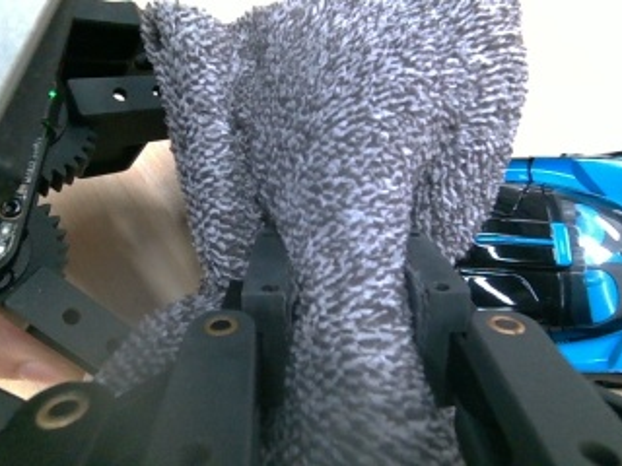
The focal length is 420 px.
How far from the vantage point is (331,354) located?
66 mm

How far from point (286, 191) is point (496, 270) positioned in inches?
2.32

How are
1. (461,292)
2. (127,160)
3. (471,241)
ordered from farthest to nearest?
(127,160) > (471,241) > (461,292)

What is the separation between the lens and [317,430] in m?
0.061

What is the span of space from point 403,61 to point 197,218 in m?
0.052

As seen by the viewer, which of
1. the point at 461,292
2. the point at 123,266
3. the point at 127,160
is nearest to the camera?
the point at 461,292

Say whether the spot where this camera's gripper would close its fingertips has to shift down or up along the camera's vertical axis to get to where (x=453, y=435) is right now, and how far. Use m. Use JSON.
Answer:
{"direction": "down", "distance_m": 0.024}

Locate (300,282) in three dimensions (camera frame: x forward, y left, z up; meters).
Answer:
(0.076, 0.002, -0.009)

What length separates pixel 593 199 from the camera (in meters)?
0.119

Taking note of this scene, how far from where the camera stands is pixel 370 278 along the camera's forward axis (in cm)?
7.1

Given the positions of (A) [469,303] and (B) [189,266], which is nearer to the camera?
(A) [469,303]

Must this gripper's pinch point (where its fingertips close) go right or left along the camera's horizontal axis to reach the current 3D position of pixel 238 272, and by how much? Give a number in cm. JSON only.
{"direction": "left", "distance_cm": 2.2}

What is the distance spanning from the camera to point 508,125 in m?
0.088

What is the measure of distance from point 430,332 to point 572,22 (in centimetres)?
17.0

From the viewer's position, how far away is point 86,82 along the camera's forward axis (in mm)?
98

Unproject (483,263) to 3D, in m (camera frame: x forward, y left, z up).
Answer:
(0.103, -0.041, -0.007)

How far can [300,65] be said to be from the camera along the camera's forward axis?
8.4 cm

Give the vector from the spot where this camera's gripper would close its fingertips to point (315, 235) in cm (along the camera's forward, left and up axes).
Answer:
(-3.6, 0.5, 0.6)

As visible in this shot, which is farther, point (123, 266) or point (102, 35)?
point (123, 266)

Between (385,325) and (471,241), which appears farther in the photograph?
(471,241)

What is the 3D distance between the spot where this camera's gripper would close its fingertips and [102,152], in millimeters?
69

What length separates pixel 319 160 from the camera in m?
0.078

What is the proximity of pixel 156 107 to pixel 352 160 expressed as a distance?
0.195 ft

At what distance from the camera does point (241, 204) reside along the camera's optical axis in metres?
0.089

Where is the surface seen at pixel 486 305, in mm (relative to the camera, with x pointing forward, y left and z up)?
(106, -44, -18)

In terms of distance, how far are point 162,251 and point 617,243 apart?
143mm

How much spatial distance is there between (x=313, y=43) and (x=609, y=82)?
137 mm
